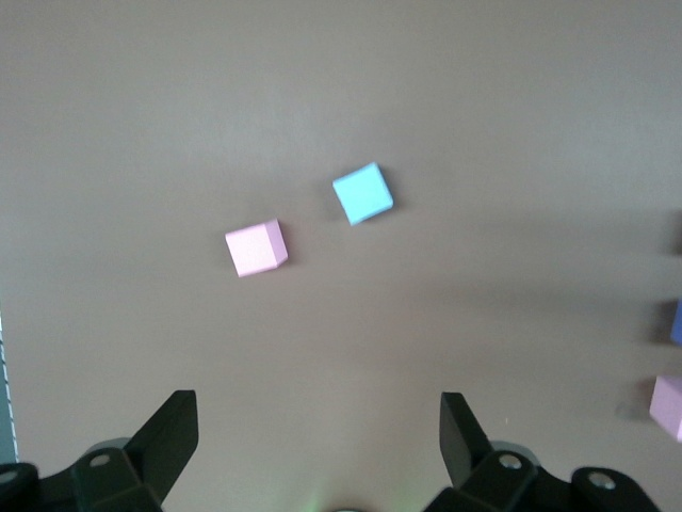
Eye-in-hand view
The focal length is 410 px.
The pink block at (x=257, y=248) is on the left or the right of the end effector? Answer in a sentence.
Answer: The lateral correction needed for the pink block at (x=257, y=248) is to the left.
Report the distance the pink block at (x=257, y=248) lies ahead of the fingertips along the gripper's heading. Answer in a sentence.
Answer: Along where the gripper points, the separation between its tips and the pink block at (x=257, y=248) is 41.3 cm.
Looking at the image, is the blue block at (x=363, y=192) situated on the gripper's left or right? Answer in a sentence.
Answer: With respect to the fingers, the blue block at (x=363, y=192) is located on the right.
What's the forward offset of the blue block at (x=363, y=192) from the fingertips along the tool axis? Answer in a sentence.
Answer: The forward distance from the fingertips along the approach axis to the blue block at (x=363, y=192) is 38.3 cm.
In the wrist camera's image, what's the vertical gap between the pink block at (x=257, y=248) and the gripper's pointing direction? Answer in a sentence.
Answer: In the wrist camera image, the vertical offset of the pink block at (x=257, y=248) from the gripper's pointing line is 4.4 cm up.
